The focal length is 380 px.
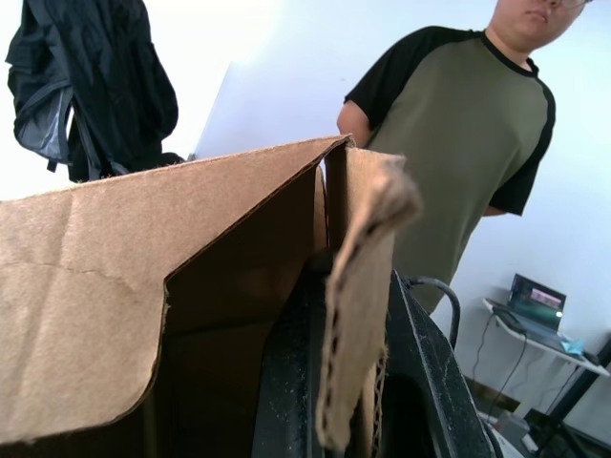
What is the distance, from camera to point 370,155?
6.0 cm

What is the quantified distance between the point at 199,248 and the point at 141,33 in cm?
121.5

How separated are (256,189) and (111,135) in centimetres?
107.9

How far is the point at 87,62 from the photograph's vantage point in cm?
89.0

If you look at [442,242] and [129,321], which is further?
[442,242]

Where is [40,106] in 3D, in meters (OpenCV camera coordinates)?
(-0.614, -0.280, 0.861)

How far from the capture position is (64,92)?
33.77 inches

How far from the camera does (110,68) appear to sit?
93.2 centimetres

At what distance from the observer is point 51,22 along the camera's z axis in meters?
0.80

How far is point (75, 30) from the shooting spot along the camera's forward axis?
85.6cm

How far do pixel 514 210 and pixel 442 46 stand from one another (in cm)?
43.3

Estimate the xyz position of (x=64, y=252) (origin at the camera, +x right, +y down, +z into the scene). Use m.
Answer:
(-0.039, 0.004, 0.061)

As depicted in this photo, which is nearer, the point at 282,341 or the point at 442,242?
the point at 282,341

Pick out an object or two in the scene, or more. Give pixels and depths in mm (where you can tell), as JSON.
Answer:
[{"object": "cardboard", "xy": [143, 286], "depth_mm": 58}, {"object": "person", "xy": [459, 124]}]

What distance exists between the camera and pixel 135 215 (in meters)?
0.06

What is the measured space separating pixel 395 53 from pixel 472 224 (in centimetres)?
44.2

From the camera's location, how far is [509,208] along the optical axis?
931 millimetres
